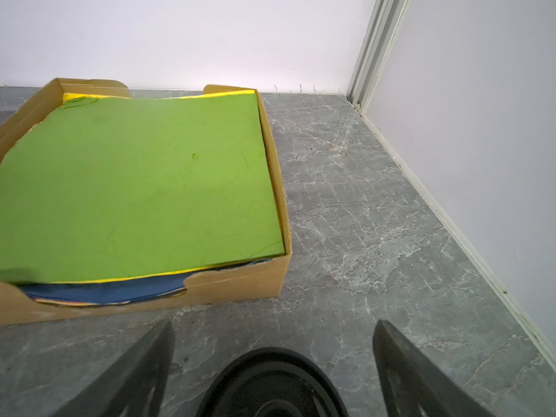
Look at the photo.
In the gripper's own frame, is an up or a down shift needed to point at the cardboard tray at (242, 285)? down
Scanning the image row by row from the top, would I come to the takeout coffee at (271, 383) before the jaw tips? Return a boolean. false
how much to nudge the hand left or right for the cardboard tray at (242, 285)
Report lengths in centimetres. left: 1.8 centimetres
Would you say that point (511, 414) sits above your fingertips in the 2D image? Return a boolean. false
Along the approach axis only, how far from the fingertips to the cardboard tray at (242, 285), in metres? 0.049 metres
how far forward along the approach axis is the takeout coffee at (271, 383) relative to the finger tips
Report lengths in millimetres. 12 millimetres
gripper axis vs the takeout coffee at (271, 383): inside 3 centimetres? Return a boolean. false
